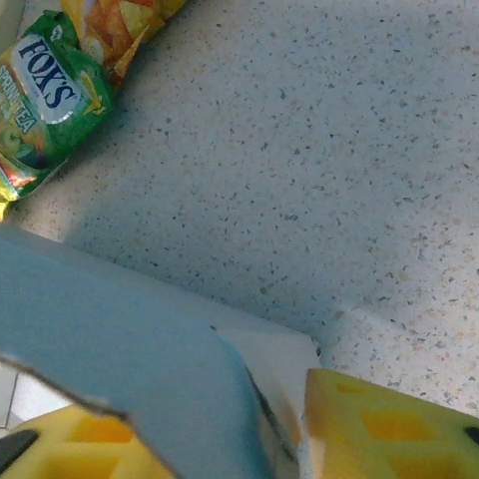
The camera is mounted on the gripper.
Question: What's the lateral misalignment of the snack bag at (113,27) relative to the jaws?
(A) left: 3.4 inches
(B) right: 3.4 inches
Answer: A

Question: Determine if the end effector, advanced 10 inches along its pointing direction, would still be short of the green packet at (39,100).
(A) Yes
(B) No
Answer: B

Question: How far must the jaws travel forward to reach the level of the snack bag at (113,27)?
(A) 21.2 inches
(B) 13.5 inches
(C) 8.5 inches
(D) 33.5 inches
Answer: C

